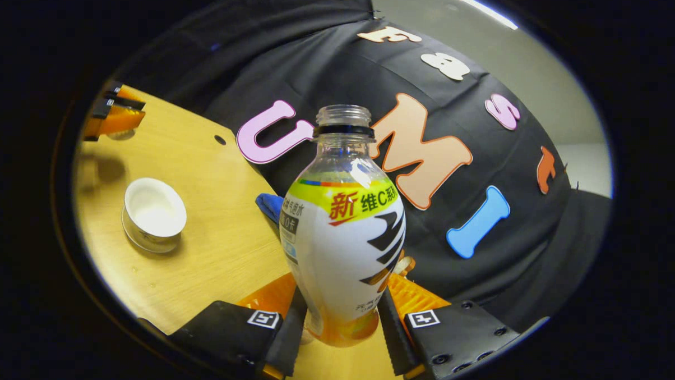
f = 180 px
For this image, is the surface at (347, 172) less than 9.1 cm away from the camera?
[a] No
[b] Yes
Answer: [b] Yes
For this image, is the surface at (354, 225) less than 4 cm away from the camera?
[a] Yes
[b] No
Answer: [b] No
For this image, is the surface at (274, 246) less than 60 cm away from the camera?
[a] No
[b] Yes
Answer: [b] Yes
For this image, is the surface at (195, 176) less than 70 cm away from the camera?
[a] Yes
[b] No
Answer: [a] Yes
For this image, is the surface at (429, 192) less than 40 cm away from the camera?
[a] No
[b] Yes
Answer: [a] No
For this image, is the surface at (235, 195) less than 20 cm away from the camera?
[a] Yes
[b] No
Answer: [b] No
